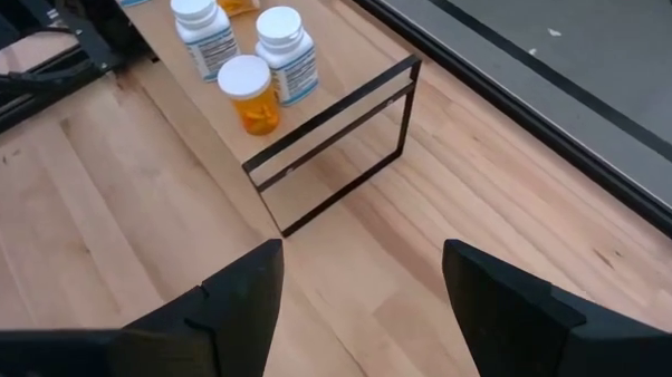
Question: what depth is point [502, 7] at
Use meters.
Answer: 1.819

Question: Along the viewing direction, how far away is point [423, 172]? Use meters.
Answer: 0.504

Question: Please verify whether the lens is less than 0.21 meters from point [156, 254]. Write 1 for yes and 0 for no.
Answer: 0

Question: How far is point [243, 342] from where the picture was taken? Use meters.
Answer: 0.072

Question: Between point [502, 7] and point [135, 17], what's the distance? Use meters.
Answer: 1.879

